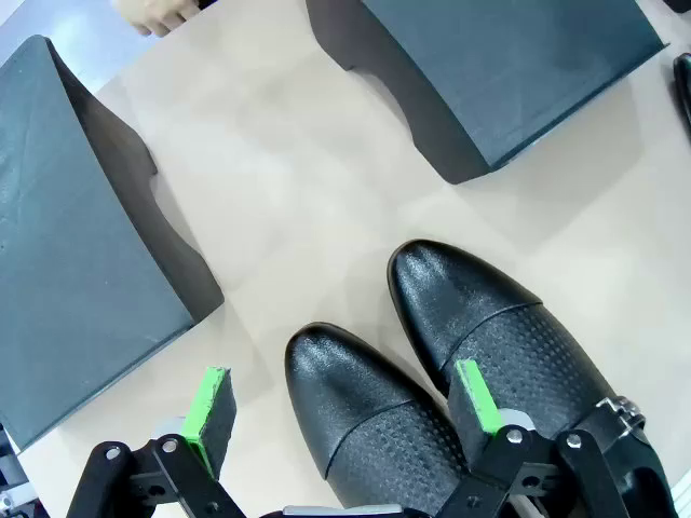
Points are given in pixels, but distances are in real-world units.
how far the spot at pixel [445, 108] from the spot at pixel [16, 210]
From the spot at pixel [445, 108] to the spot at pixel [16, 210] it is 278 millimetres.
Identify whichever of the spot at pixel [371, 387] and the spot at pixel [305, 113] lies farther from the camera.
Looking at the spot at pixel [371, 387] and the spot at pixel [305, 113], the one further back is the spot at pixel [305, 113].
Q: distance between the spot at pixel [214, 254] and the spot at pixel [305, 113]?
The 3D distance between the spot at pixel [214, 254] and the spot at pixel [305, 113] comes to 124 millimetres.
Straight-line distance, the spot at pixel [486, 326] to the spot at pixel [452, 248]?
The Euclidean distance from the spot at pixel [486, 326] to the spot at pixel [452, 248] measures 51 millimetres.
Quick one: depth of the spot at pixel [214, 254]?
The spot at pixel [214, 254] is at a depth of 271 millimetres.
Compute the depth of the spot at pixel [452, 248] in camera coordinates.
The spot at pixel [452, 248] appears at a camera distance of 228 millimetres.
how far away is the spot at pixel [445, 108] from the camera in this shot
Relative to the camera, the spot at pixel [445, 108] sits at a depth of 198 millimetres.
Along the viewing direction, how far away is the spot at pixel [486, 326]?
From where the picture was taken, the spot at pixel [486, 326] is about 206 millimetres away.
